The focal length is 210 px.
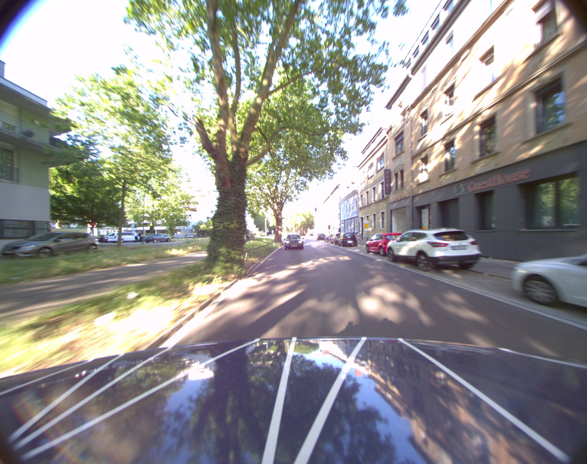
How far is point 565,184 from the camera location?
7747 mm

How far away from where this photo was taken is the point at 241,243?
25.3 feet

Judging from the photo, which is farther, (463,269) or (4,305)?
(463,269)

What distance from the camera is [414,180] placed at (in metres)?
16.6

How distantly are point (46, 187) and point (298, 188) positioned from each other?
28.4m

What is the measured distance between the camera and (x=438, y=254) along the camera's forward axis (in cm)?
724

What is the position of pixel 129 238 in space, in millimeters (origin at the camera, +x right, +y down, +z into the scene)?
(-29059, 640, 36261)

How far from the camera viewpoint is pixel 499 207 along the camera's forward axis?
9.58 meters

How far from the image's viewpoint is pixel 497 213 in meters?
9.69

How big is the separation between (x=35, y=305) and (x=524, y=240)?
15.4 meters

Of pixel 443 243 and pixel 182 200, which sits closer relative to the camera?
pixel 443 243

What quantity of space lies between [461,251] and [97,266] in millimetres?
13258

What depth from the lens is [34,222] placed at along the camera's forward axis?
53.3 ft

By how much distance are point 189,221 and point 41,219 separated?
177ft

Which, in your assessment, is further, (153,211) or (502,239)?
(153,211)

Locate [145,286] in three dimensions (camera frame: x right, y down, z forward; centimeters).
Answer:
(-406, 143, 561)

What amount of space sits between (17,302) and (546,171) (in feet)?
53.0

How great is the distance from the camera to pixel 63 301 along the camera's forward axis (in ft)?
14.6

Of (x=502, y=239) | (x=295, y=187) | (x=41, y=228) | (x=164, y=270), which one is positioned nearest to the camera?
(x=164, y=270)

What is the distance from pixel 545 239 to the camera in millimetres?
7785

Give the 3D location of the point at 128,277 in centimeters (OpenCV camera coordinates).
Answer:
(-549, 143, 679)

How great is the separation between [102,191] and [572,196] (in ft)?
113

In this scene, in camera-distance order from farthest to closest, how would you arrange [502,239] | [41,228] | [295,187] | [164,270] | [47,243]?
[295,187] → [41,228] → [47,243] → [502,239] → [164,270]
